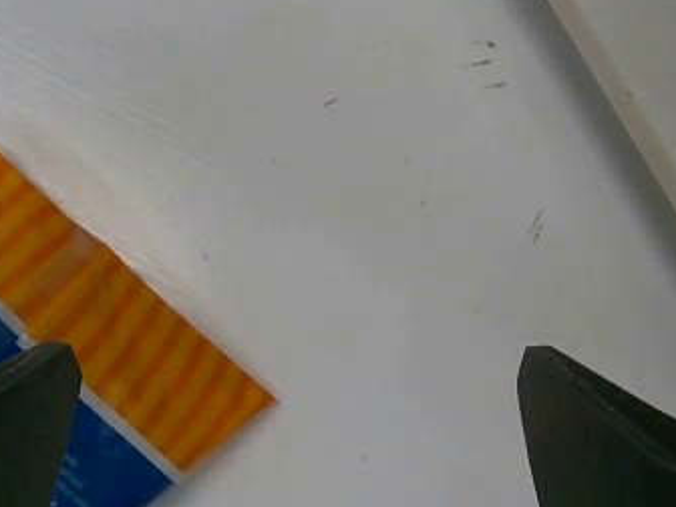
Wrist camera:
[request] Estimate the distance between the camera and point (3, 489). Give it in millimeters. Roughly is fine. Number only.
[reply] 115
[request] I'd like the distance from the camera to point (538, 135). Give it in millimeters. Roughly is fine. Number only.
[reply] 396
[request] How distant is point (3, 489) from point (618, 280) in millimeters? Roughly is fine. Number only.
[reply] 329
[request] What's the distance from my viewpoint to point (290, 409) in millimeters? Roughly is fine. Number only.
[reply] 356
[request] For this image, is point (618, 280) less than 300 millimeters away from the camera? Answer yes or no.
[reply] No
